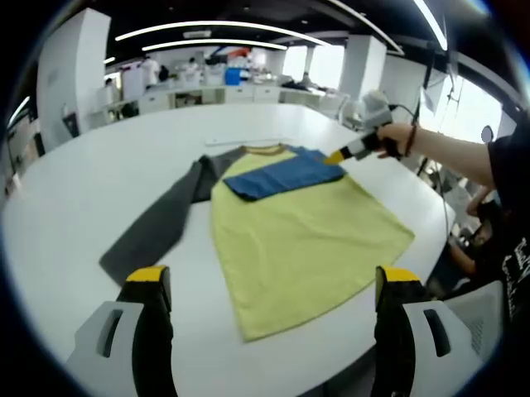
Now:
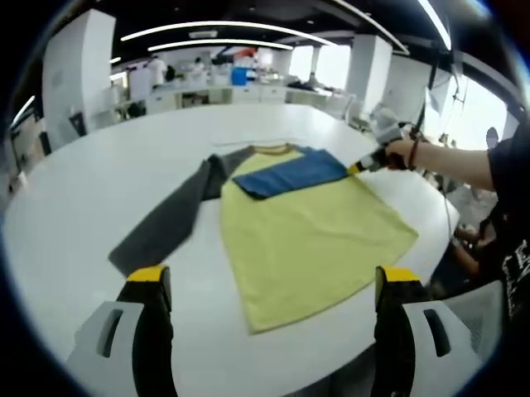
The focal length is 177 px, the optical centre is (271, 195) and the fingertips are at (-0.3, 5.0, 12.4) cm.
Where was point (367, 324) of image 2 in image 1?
[364, 329]
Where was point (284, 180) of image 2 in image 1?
[276, 181]
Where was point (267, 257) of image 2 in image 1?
[259, 261]
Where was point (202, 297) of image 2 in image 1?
[194, 303]
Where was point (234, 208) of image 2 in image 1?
[225, 210]
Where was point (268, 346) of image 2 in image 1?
[263, 353]
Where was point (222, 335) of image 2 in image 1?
[215, 343]
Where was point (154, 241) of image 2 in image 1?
[143, 246]
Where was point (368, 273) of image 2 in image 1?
[365, 276]
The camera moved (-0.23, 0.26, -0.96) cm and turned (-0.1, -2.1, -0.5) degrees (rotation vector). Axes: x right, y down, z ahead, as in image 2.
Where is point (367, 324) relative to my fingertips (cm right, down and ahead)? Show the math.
Same point in image 1: (364, 329)
Lens distortion: too large to triangulate
Depth by eye ≈ 16.0 cm
Right of the camera ≈ 12.6 cm
Down from the camera ≈ 17.1 cm
From the fingertips = (right, down, depth) − fingertips = (12.6, 17.1, 16.0) − (-0.3, 5.0, 12.4) = (12.9, 12.1, 3.6) cm
Between the fingers? no
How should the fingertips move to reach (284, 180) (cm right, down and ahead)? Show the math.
Same point in image 1: (276, 181)
Lens distortion: small
Without the rotation = (276, 181) rotated by (0.1, 2.1, 0.5) degrees = (283, 181)
Shift in x = 283 − 284 = -1 px, too small to triangulate
Depth by eye ≈ 37.1 cm
Right of the camera = (x − centre x) × depth ÷ focal length = (284 − 271) × 37.1 ÷ 177 = 2.7 cm
Down from the camera = (y − centre y) × depth ÷ focal length = (180 − 195) × 37.1 ÷ 177 = -3.1 cm
From the fingertips = (right, down, depth) − fingertips = (2.7, -3.1, 37.1) − (-0.3, 5.0, 12.4) = (3.0, -8.1, 24.7) cm
Between the fingers? no
